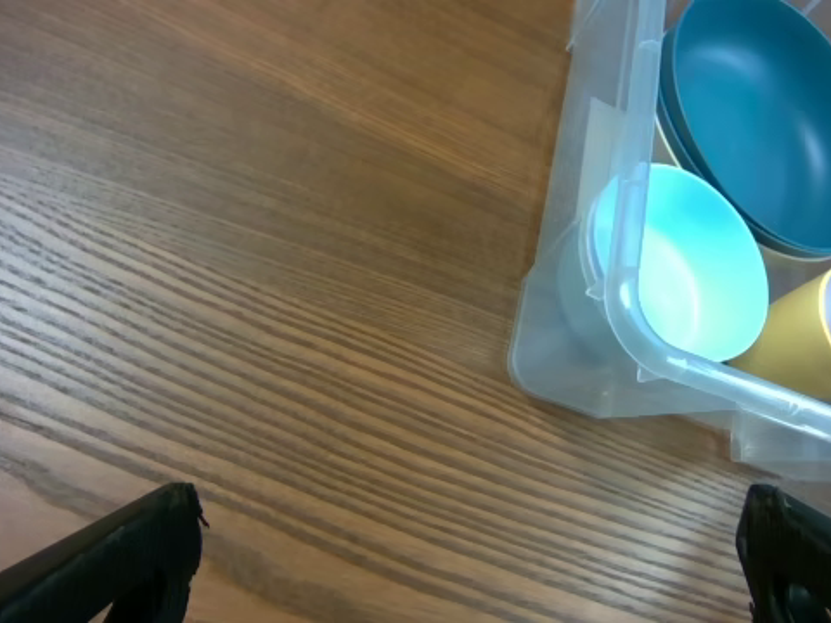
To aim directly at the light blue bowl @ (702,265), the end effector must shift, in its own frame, down.
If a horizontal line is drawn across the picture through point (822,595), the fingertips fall above it.
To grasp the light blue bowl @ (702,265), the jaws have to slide right.
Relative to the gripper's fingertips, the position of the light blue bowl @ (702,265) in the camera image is higher.
